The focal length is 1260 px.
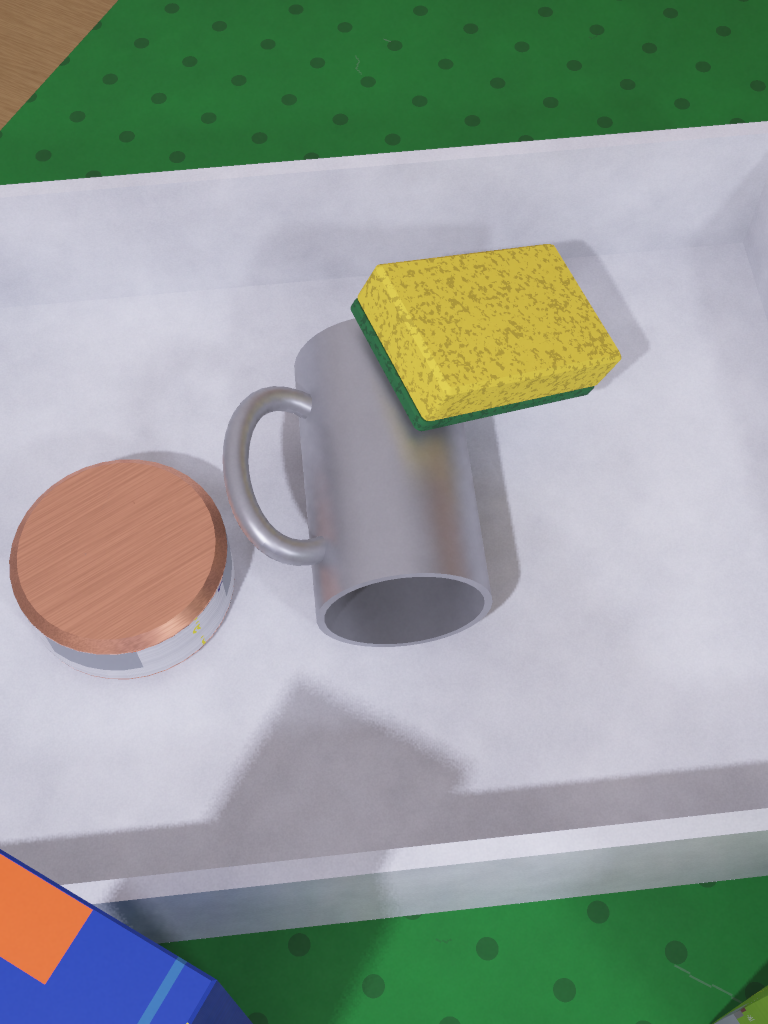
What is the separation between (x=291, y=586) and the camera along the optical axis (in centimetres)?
52.1

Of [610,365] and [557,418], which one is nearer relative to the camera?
[610,365]

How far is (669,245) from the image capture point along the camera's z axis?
0.602 meters

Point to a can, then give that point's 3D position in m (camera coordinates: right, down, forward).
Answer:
(123,568), at (-0.100, 0.022, 0.486)

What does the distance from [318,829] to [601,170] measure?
304 mm

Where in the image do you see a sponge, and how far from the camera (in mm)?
(483,333), 480 mm

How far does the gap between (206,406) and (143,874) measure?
0.675 ft

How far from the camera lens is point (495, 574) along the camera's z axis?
1.716 ft

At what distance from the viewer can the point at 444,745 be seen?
488 mm

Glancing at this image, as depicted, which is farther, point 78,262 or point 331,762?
point 78,262

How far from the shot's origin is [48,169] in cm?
63.5

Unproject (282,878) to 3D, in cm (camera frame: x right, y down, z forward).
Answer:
(-3.2, 11.4, 39.4)

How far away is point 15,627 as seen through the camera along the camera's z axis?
0.513m

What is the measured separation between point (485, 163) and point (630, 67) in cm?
17.6

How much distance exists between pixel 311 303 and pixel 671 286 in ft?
0.556

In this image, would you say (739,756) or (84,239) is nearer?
(739,756)

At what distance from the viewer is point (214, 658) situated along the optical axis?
50.6 cm

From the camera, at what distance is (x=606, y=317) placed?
0.585 meters

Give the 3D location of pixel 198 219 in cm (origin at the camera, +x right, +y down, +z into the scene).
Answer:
(-8.1, -12.8, 55.2)
